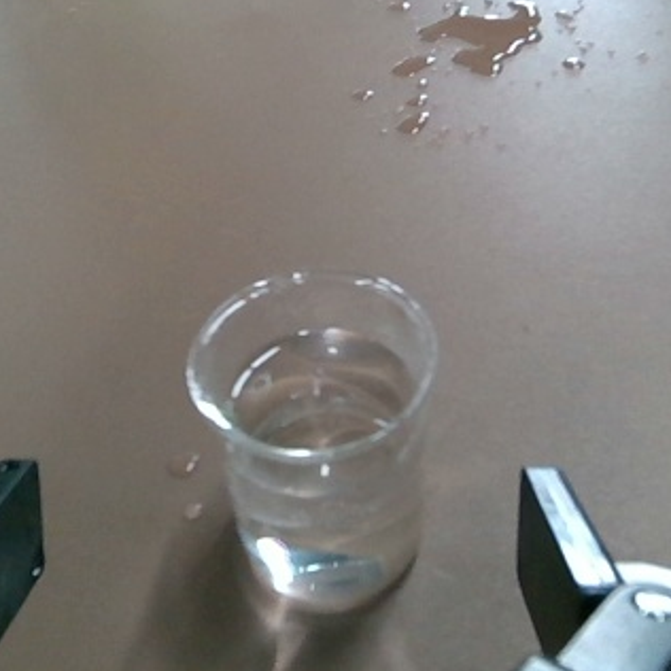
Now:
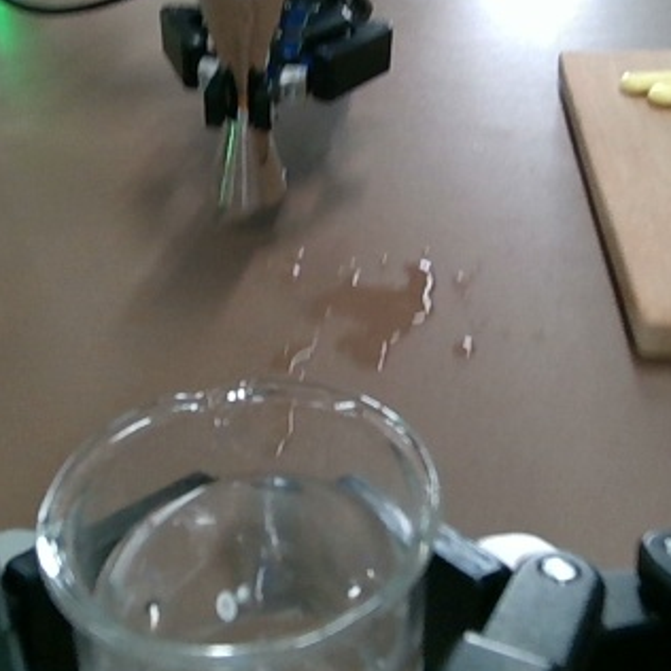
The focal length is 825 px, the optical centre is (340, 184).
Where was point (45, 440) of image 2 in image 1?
[194, 122]
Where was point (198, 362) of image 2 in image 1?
[326, 70]
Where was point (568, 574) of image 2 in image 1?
on the gripper
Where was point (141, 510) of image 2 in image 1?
on the gripper
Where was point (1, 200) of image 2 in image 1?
out of view
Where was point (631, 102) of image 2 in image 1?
out of view
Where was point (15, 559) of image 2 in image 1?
on the gripper
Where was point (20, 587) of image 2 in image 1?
on the gripper
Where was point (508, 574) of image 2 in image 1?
on the gripper
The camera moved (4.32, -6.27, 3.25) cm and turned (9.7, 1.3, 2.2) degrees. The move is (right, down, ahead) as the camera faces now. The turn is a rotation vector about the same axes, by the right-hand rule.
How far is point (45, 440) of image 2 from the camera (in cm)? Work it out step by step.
Match in image 1: (194, 122)
Lens distortion: small
Corrected for the turn = (194, 122) rotated by (-9.7, -1.3, -2.2) degrees = (175, 268)
Parallax in y = 268 - 440 = -172 px
Pixels from centre = 268 - 184 = 84 px
Depth = (focal length * move down - pixels from centre * move ahead) / parallax = (825 * (-6.27) - 84 * 3.25) / (-172) = (-5172.75 - 273) / (-172) = -5445.75 / (-172) = 31.7 cm
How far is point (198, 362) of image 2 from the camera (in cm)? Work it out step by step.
Match in image 1: (326, 70)
Lens distortion: small
Corrected for the turn = (326, 70) rotated by (-9.7, -1.3, -2.2) degrees = (306, 211)
Parallax in y = 211 - 362 = -151 px
Pixels from centre = 211 - 184 = 27 px
Depth = (focal length * move down - pixels from centre * move ahead) / parallax = (825 * (-6.27) - 27 * 3.25) / (-151) = (-5172.75 - 87.75) / (-151) = -5260.5 / (-151) = 34.8 cm
